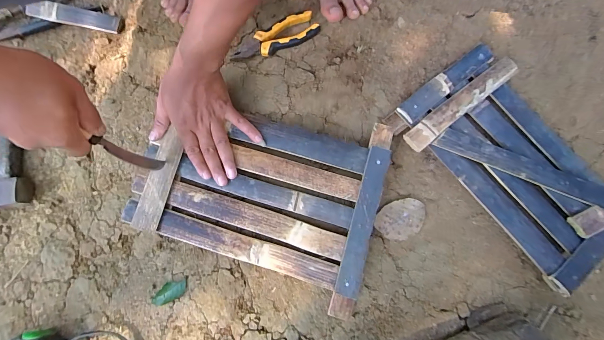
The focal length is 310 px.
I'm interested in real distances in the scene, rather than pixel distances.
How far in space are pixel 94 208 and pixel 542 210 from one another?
0.670 meters

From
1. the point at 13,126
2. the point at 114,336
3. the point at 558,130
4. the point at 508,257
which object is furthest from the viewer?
the point at 558,130

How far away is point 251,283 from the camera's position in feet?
1.477

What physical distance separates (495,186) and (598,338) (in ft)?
0.852

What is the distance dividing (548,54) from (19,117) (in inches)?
30.17

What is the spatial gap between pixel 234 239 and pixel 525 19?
649 mm

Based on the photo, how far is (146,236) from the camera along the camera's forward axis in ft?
1.526

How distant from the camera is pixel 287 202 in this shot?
0.448 m

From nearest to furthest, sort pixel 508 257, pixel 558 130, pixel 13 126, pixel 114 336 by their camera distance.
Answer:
pixel 13 126
pixel 114 336
pixel 508 257
pixel 558 130

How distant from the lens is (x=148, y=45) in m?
0.528

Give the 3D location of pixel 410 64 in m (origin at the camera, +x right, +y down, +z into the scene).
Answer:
(0.192, -0.186, 0.550)

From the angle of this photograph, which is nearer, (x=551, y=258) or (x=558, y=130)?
(x=551, y=258)

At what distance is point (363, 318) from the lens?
44.7 centimetres

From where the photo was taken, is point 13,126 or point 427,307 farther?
point 427,307

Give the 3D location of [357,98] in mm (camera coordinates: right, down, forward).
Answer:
(91, -116, 510)

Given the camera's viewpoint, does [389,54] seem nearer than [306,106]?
No

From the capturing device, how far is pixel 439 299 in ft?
1.496

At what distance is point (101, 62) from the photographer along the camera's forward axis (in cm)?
52.9

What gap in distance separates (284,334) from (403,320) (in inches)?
6.79

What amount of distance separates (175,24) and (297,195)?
14.36 inches

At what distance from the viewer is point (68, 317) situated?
0.439 meters

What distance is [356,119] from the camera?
506 mm

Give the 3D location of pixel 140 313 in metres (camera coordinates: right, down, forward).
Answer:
(-0.229, 0.204, 0.441)
